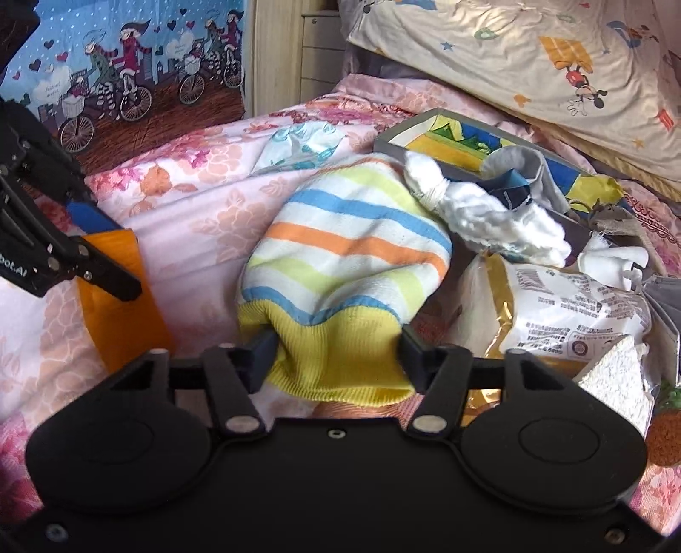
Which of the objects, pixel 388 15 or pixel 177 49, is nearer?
pixel 388 15

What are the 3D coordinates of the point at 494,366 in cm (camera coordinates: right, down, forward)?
(4.1, 3.1, 8.0)

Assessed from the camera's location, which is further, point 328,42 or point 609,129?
point 328,42

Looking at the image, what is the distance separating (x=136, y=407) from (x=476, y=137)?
0.598 metres

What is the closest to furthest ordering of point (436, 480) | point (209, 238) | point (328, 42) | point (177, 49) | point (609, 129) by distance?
point (436, 480) → point (209, 238) → point (609, 129) → point (177, 49) → point (328, 42)

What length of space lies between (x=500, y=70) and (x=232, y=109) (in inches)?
34.79

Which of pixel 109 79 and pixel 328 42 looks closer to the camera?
pixel 109 79

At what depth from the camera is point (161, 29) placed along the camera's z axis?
576mm

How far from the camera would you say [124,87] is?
1.896 feet

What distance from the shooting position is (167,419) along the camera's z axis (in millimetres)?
51

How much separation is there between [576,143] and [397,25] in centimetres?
41.4

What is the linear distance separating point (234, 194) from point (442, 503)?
28.0cm

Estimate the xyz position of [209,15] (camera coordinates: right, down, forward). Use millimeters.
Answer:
(-426, -733, 683)

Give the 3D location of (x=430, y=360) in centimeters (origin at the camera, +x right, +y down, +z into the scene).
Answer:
(2.5, 3.2, 9.5)

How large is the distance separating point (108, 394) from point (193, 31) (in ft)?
3.324

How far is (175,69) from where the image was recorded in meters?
0.693

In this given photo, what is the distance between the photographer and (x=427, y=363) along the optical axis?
0.311ft

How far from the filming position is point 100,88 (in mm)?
515

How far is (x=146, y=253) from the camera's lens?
22.6cm

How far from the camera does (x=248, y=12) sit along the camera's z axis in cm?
80.5

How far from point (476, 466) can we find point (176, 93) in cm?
101.8

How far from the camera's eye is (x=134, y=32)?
1.680 feet

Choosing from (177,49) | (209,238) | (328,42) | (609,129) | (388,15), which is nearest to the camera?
(209,238)
